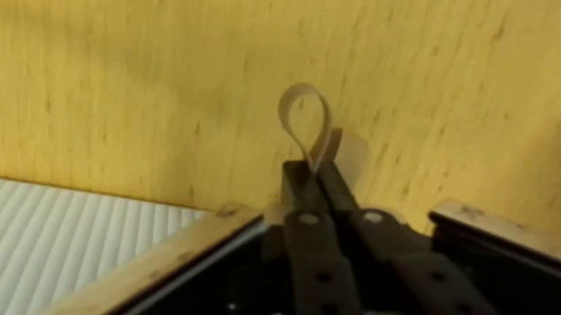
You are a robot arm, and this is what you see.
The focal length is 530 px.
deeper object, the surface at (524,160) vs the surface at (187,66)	surface at (524,160)
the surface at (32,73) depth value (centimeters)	20.7
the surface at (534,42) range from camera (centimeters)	22.4
